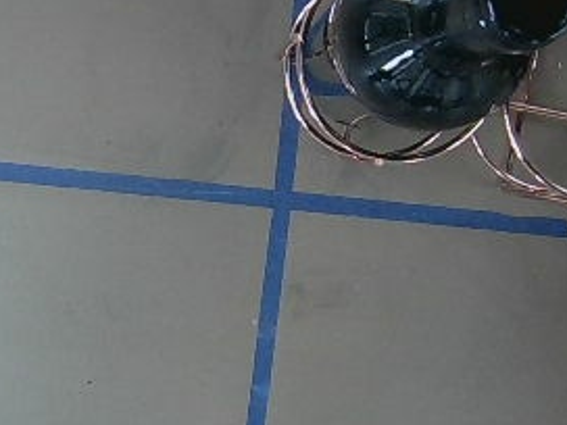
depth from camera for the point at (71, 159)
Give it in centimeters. about 50.4 cm
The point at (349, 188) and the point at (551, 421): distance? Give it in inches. about 6.6 in
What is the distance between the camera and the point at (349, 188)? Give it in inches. about 20.4 in
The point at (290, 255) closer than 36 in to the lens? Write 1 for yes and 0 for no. 1
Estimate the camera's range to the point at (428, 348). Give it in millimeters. about 527 mm
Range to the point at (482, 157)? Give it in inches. about 20.2 in
